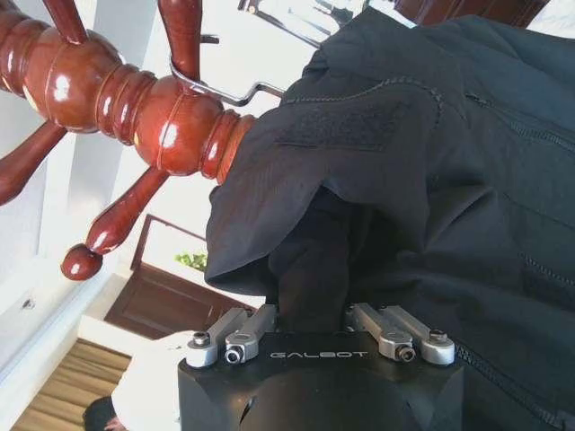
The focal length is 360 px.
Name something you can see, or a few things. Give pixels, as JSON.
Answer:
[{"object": "black fabric", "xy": [404, 179]}, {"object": "thin metal hook", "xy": [219, 93]}]

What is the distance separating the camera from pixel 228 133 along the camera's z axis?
301 mm
